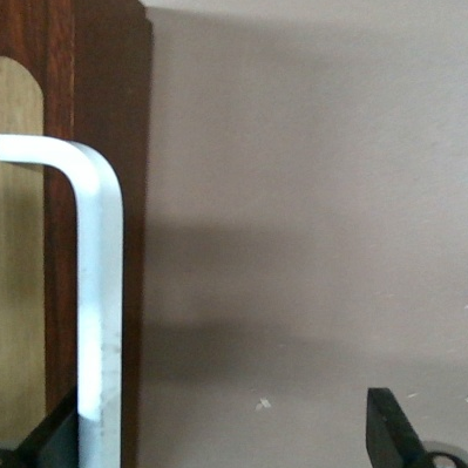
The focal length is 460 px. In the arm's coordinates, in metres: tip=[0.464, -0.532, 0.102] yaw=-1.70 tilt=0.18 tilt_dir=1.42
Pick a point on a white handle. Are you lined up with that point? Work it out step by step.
White handle: at (89, 173)
Where the gripper would land: (278, 327)
Offset right in the picture ≈ -0.030 m
Offset up in the picture ≈ 0.085 m
Picture right, in the arm's axes = (cos(yaw), sin(yaw)) = (cos(-1.70), sin(-1.70)) = (-0.129, -0.992)
Picture up, in the arm's axes = (-sin(yaw), cos(yaw)) = (0.992, -0.129)
Move = offset right · picture right + offset up · picture up = -0.030 · (-0.129, -0.992) + 0.085 · (0.992, -0.129) = (0.088, 0.019) m
New position = tip + move = (0.464, -0.532) + (0.088, 0.019) = (0.552, -0.513) m
Length of the move = √(0.088² + 0.019²) = 0.090 m
Lined up (within 0.02 m)? 0.090 ≥ 0.02, so no
